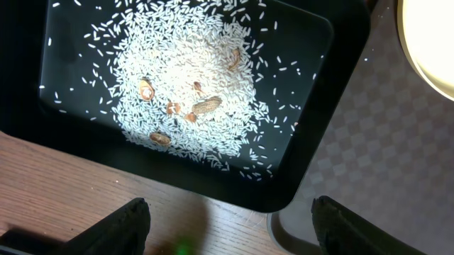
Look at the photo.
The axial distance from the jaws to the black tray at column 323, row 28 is 5.7 inches.
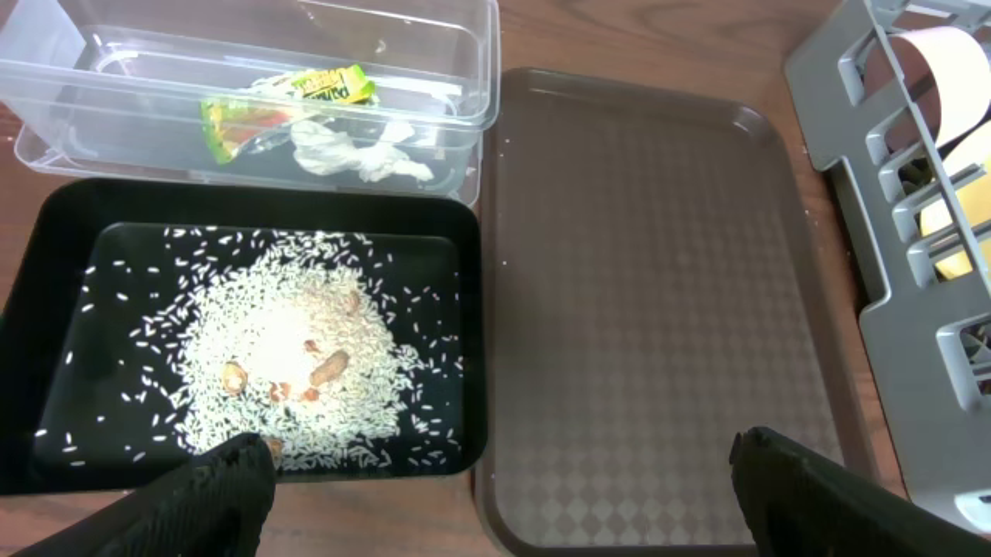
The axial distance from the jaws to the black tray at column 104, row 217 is 9.9 inches.
